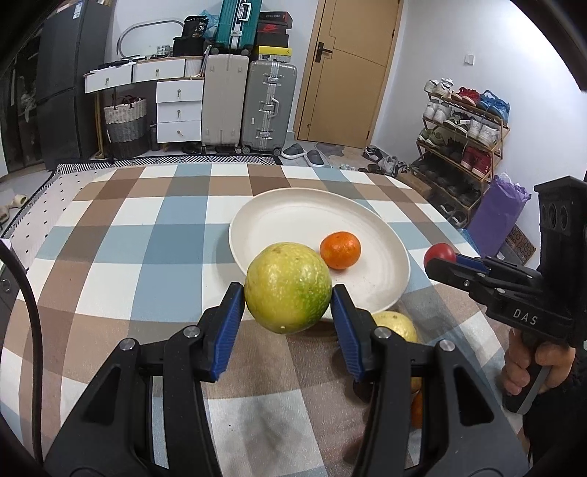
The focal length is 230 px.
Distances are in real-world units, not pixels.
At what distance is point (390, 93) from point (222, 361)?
2710mm

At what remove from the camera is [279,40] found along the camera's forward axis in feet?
4.04

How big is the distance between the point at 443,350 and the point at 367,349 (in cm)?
3.0

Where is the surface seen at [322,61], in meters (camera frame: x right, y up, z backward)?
(0.329, 1.601, -1.677)

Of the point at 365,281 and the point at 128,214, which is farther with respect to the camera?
the point at 128,214

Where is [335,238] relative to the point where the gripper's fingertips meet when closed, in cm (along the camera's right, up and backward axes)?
(4.7, 2.7, -8.8)

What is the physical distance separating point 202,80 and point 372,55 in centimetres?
172.7

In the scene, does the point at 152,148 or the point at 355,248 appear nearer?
the point at 355,248

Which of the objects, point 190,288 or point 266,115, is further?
point 266,115

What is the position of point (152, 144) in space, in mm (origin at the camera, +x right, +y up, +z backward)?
(-1050, 671, -1441)

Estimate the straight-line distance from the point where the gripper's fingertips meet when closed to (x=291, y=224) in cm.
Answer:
15.1

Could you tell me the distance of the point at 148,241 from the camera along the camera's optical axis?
21.6cm

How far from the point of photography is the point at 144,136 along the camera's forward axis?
137.0 cm

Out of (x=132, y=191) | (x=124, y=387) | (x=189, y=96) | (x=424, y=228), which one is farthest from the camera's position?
(x=189, y=96)

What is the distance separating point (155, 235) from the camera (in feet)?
0.74

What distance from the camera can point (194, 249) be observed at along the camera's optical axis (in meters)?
0.22

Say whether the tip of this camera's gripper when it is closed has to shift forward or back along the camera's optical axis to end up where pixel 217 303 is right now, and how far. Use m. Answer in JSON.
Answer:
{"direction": "forward", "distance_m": 0.049}

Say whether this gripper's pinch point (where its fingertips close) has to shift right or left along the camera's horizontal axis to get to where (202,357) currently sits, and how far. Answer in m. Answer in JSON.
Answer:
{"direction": "left", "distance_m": 0.030}

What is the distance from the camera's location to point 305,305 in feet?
0.32

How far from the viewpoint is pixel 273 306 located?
97 millimetres

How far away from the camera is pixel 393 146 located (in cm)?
207.5

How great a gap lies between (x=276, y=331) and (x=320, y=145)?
228.1 centimetres

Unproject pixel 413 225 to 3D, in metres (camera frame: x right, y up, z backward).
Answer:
(0.212, 0.008, -0.339)

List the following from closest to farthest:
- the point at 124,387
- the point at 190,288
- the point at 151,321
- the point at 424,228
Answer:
the point at 124,387 → the point at 151,321 → the point at 190,288 → the point at 424,228

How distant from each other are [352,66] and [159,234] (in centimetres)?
237.5

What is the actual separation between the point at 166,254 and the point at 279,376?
0.523 ft

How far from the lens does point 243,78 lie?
1274 mm
